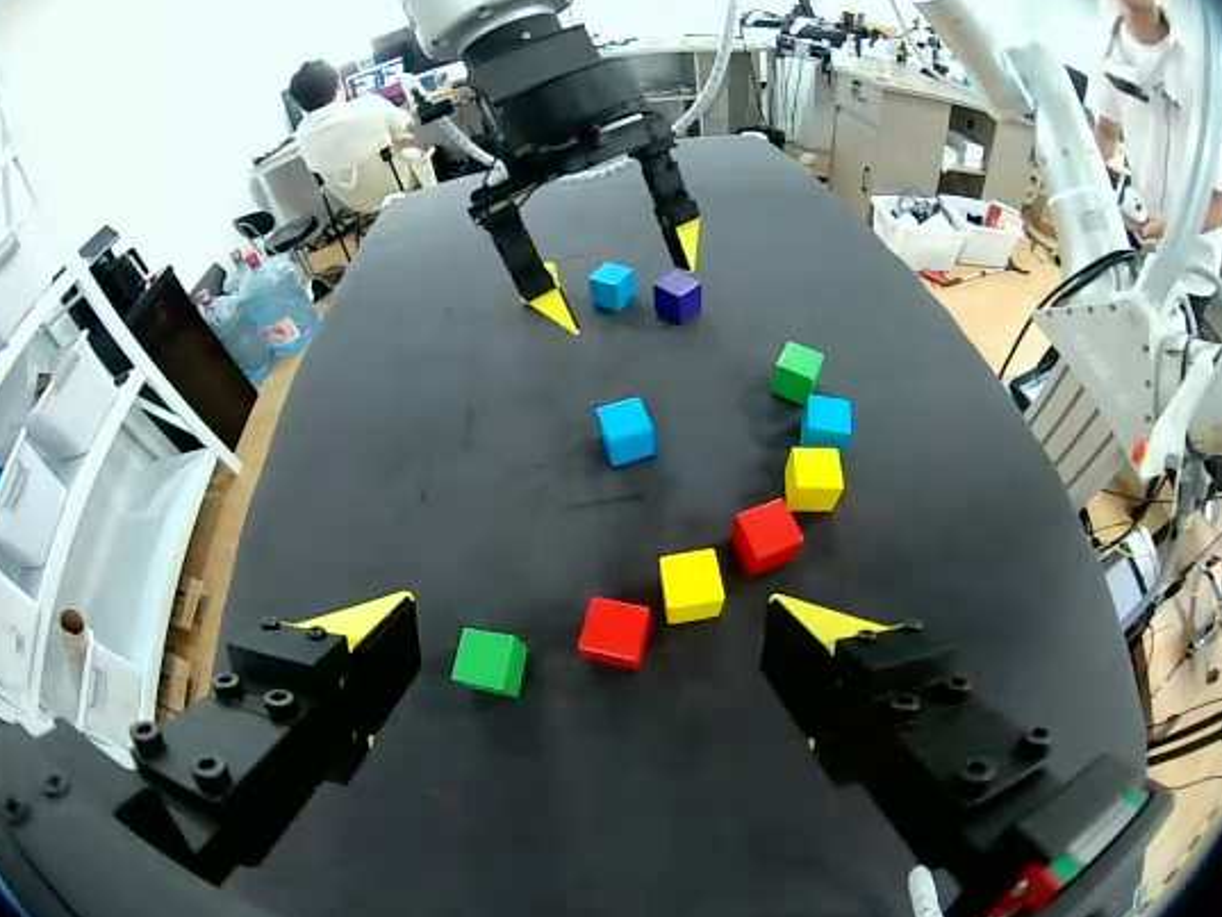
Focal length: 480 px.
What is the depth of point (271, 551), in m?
0.315
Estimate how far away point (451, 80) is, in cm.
202.0
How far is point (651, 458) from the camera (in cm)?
32.4
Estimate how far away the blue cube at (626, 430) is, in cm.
32.3
